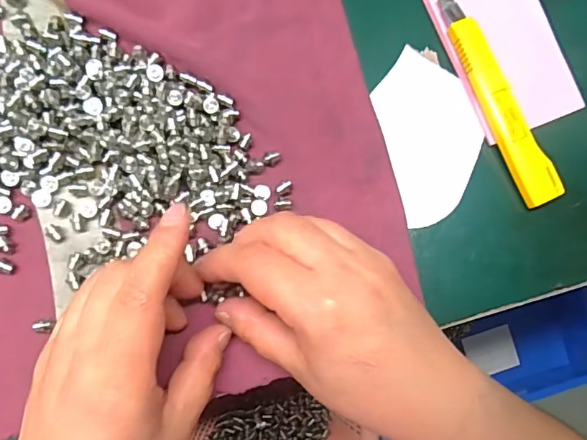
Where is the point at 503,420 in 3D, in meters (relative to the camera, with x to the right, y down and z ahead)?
(0.102, 0.097, 0.229)

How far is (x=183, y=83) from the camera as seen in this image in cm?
27.7

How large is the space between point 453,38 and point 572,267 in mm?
146

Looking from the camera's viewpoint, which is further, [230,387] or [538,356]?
[538,356]

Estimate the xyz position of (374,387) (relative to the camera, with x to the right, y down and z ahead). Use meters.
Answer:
(0.034, 0.071, 0.204)

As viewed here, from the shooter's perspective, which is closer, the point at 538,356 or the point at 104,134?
the point at 104,134

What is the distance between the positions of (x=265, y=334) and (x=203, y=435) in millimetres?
244

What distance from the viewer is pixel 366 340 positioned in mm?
201

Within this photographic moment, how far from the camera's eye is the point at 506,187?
282 mm

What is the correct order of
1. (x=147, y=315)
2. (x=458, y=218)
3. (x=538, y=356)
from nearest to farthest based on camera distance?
(x=147, y=315)
(x=458, y=218)
(x=538, y=356)

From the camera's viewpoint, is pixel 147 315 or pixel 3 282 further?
pixel 3 282

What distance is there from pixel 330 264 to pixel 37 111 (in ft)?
0.54

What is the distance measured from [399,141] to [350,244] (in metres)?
0.09

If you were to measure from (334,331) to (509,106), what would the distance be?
171mm

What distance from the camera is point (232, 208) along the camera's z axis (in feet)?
0.87

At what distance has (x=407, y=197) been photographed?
10.92 inches

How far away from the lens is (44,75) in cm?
26.4

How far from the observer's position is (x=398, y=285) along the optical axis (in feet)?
0.72

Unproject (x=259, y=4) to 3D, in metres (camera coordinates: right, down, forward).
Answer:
(-0.018, -0.117, 0.293)

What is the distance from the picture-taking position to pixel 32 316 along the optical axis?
0.825 ft

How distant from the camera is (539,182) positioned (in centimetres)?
27.8

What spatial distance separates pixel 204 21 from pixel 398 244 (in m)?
0.16

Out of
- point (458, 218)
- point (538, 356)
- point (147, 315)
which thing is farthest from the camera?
point (538, 356)
